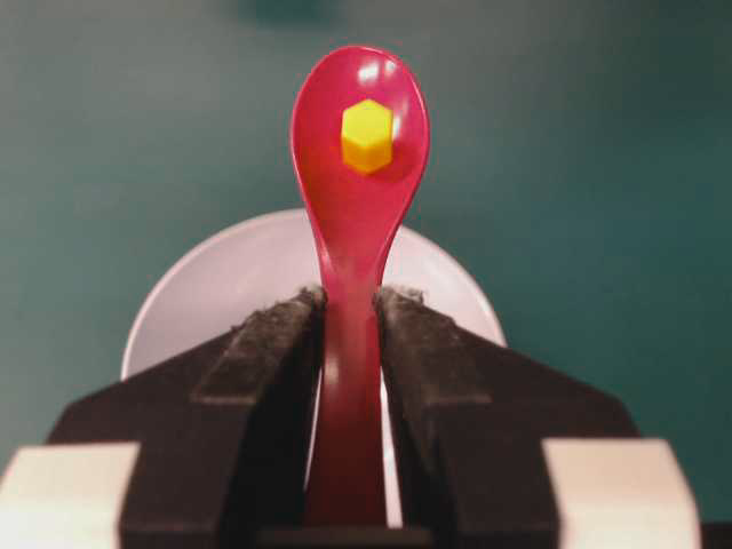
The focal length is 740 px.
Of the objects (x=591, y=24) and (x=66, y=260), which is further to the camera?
(x=591, y=24)

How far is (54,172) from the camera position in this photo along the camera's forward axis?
0.43 m

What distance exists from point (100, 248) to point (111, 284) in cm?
2.5

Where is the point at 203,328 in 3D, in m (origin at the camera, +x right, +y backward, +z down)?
(-0.073, -0.340, 0.020)

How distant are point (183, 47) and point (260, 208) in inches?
6.02

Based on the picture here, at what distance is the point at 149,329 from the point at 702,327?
29.7cm

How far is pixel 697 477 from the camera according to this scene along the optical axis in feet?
1.19

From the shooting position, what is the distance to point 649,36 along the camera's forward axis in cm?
56.4

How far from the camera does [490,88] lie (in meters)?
0.51

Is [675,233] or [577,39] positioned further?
[577,39]

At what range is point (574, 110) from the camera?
0.51 meters

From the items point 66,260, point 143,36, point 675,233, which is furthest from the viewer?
point 143,36

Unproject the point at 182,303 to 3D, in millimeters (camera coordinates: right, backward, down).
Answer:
(-79, -328, 8)

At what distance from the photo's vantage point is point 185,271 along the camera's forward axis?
326mm

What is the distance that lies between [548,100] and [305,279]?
0.25 m

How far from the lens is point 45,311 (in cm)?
38.0

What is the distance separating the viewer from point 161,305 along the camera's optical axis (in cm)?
31.9
